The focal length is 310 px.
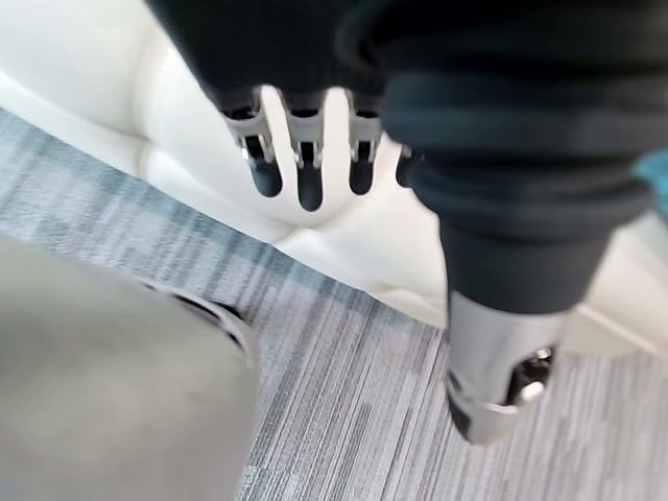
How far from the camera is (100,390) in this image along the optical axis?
0.443 feet

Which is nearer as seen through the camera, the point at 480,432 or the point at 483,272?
the point at 483,272

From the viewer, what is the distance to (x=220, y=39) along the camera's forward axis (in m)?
0.061

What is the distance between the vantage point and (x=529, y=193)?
54 millimetres

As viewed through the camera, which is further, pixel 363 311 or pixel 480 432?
pixel 363 311

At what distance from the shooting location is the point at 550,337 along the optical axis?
0.071 metres

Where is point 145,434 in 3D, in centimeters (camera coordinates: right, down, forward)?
(-9.2, 8.1, 14.6)

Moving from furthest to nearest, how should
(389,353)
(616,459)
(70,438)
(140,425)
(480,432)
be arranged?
(616,459), (389,353), (140,425), (70,438), (480,432)

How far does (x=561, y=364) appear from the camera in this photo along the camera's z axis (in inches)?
40.74

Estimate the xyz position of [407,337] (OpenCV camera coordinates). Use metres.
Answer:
(0.157, 0.194, 0.780)

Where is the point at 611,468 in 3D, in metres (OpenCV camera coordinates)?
(0.980, 0.769, 1.151)

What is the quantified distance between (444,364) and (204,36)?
87.9 centimetres

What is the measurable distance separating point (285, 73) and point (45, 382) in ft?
0.468

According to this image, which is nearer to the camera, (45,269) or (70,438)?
(70,438)

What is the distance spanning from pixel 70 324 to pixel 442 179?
171 mm

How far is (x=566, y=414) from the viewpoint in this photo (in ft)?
3.385

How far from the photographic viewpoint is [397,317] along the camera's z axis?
30.21 inches

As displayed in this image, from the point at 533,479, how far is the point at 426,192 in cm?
122.5

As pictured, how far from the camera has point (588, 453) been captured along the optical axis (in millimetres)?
1078

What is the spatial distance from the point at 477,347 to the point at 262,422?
0.631m

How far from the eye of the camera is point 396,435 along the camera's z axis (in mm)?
746

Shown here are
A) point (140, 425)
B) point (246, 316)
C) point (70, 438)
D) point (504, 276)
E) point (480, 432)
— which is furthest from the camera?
point (246, 316)
